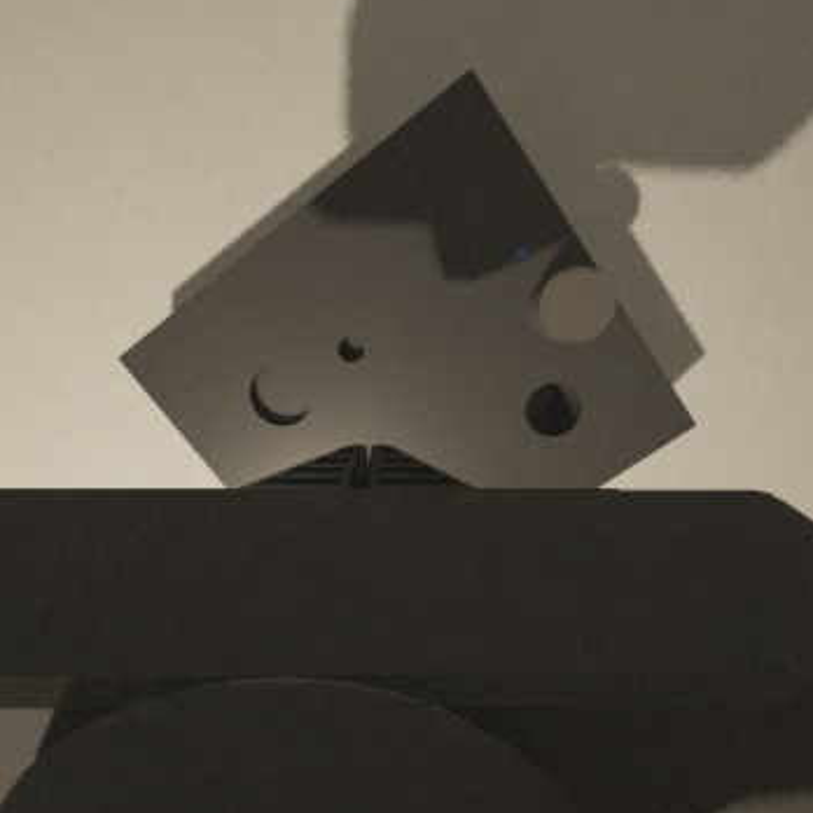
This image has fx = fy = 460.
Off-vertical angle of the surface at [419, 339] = 90°
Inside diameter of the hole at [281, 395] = 0.03 m
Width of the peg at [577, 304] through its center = 0.03 m
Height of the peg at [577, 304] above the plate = 0.02 m
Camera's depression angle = 79°
